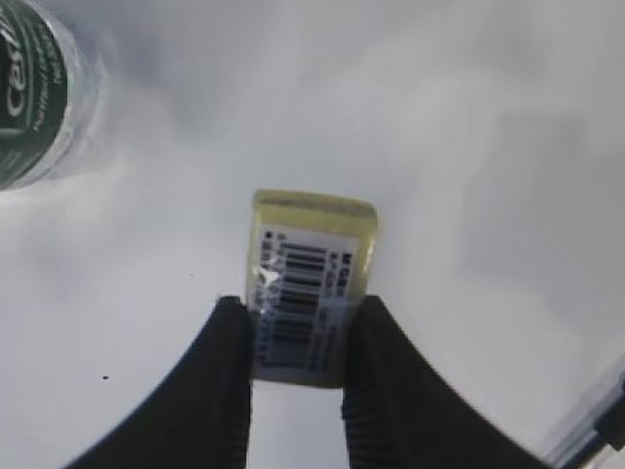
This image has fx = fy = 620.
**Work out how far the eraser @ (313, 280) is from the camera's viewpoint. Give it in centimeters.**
~10.6 cm.

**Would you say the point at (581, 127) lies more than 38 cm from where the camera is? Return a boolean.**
False

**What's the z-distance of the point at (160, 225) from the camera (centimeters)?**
~21.5 cm.

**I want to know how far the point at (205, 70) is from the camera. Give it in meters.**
~0.206 m.

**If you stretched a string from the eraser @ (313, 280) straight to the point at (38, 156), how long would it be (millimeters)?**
~110 mm.

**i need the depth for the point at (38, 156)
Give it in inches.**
~7.0 in.

